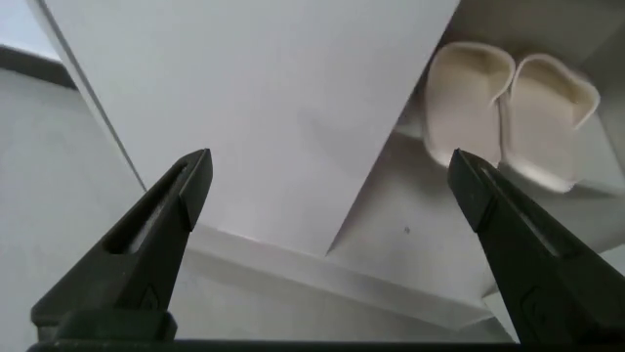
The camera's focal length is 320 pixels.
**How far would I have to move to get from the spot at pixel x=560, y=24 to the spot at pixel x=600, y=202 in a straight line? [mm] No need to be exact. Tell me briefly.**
Looks like 199 millimetres.

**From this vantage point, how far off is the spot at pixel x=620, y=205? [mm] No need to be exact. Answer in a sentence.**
I'd estimate 283 millimetres.

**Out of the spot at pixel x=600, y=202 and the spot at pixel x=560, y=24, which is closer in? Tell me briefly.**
The spot at pixel x=600, y=202, I think.

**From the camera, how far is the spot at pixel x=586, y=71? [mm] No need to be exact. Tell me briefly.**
Close to 357 millimetres.

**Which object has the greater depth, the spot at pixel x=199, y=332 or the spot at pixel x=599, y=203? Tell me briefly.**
The spot at pixel x=199, y=332.

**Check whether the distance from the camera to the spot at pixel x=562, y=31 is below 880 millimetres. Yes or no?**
yes

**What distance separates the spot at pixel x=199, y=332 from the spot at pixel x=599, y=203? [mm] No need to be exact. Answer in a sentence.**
My estimate is 502 millimetres.

